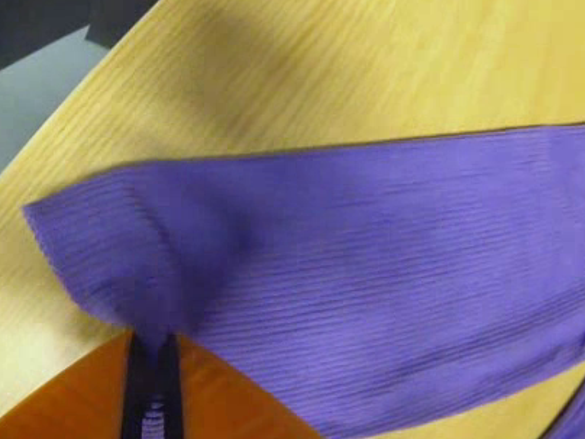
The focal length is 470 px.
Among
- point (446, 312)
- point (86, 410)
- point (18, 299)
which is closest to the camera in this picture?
point (86, 410)

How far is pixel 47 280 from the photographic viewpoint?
0.472 feet

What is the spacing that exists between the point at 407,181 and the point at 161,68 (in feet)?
0.374

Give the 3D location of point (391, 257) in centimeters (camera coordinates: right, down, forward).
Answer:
(4.1, 1.8, 18.8)

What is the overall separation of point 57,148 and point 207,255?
7.0 cm

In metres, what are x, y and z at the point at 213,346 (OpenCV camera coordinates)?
(-0.026, 0.052, 0.160)

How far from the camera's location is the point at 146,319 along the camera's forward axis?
152 millimetres

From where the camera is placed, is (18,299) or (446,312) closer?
(18,299)

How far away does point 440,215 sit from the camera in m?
0.199

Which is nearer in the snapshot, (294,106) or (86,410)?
(86,410)

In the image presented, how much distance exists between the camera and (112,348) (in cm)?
12.9

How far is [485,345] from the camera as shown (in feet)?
0.655

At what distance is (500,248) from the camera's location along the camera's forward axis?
0.210 metres

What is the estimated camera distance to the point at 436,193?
0.652 ft

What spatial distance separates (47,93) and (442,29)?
64.8 cm

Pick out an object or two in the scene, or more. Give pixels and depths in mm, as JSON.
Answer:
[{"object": "light wooden table", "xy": [361, 19], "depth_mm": 197}, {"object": "long purple ribbed-knit sleeve", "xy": [390, 265], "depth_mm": 187}]

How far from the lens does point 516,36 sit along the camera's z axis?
23.5cm

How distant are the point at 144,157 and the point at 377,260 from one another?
102 mm
